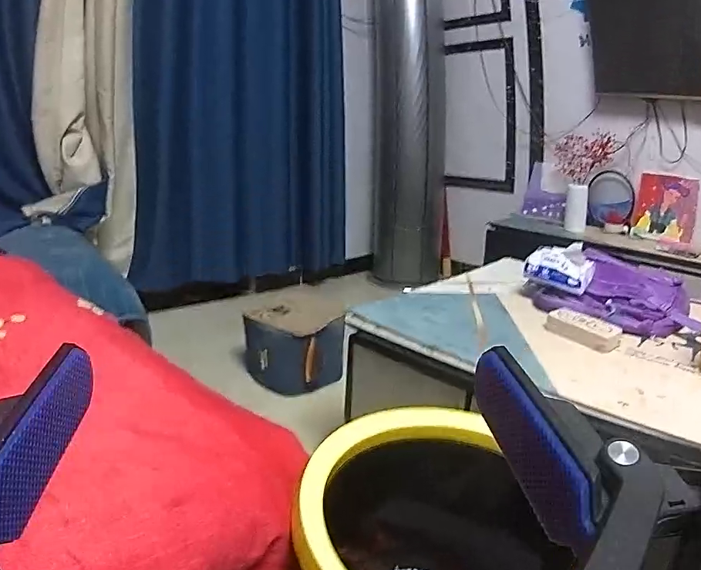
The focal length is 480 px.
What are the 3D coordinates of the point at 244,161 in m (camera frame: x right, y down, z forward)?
(-0.484, -0.567, 2.094)

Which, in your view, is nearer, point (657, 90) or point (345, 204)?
point (657, 90)

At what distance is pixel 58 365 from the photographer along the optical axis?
0.094 meters

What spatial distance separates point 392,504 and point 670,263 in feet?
5.005

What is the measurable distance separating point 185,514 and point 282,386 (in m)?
1.227

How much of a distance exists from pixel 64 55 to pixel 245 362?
52.90 inches

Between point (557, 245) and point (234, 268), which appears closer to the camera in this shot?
point (557, 245)

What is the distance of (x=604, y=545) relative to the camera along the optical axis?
58mm

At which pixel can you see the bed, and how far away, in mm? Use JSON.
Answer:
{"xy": [102, 454], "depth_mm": 268}

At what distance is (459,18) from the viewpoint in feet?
7.493

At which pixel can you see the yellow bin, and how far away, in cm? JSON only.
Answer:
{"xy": [310, 491], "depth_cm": 30.6}

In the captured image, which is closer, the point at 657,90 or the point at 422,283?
the point at 657,90

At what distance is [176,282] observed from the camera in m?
2.060

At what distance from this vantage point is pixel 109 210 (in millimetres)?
1695

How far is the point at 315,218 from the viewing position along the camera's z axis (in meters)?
2.363

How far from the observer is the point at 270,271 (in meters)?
2.343

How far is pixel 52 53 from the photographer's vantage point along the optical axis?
133.3cm

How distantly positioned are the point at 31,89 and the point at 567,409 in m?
1.897

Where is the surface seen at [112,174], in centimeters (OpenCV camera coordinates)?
(-92.3, -41.7, 164.5)

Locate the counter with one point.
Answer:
(672,406)

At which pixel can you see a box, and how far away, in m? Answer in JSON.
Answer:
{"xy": [292, 342], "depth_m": 1.395}
